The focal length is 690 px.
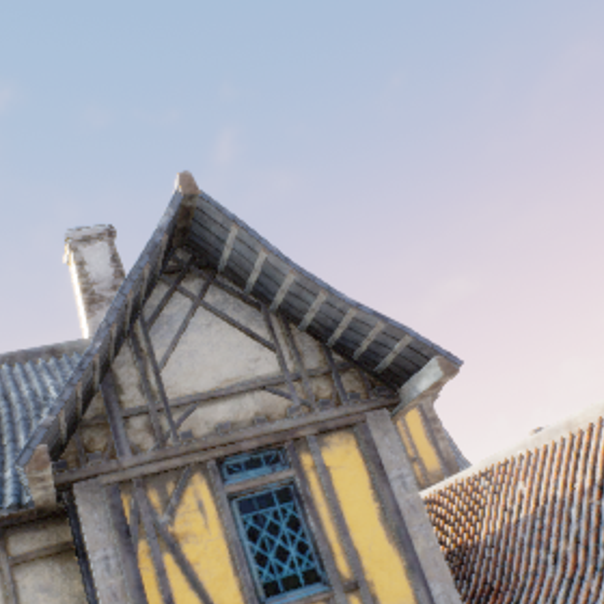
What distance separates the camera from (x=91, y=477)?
737cm

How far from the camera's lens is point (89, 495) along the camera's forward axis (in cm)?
733

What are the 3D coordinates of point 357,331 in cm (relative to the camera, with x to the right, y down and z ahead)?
(64, 41, 867)

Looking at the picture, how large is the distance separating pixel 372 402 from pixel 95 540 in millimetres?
3807

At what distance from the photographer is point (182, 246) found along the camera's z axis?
9157 millimetres

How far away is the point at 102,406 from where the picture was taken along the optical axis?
783 centimetres

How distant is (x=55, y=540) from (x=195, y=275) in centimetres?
378

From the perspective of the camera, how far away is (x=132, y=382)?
26.5 ft

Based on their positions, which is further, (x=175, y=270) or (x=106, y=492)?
(x=175, y=270)

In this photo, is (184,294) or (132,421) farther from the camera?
(184,294)

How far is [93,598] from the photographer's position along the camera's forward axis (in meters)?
7.09

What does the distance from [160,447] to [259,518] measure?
1.43 metres

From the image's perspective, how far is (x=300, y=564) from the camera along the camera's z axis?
302 inches

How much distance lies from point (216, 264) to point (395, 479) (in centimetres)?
359

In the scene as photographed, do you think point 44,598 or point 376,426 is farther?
point 376,426

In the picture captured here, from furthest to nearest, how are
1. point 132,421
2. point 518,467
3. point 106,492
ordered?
point 518,467 > point 132,421 > point 106,492

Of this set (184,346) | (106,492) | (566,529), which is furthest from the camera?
(566,529)

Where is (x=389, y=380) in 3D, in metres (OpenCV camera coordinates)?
(1.10, 1.07, 9.09)

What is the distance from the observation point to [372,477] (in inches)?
333

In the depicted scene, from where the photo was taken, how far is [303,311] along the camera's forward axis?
8864 mm

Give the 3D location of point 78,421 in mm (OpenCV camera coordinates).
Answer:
(-2586, 1393, 7608)

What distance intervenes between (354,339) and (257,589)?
10.8ft

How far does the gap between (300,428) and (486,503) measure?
5.20 meters
